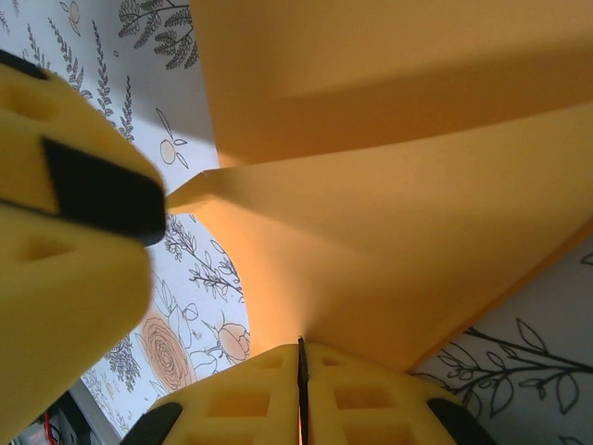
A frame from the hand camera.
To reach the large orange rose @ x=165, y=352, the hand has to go left.
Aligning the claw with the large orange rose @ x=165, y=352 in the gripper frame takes 5.8 cm left and 4.3 cm down.
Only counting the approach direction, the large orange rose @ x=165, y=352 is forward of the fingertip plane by 4.6 cm.
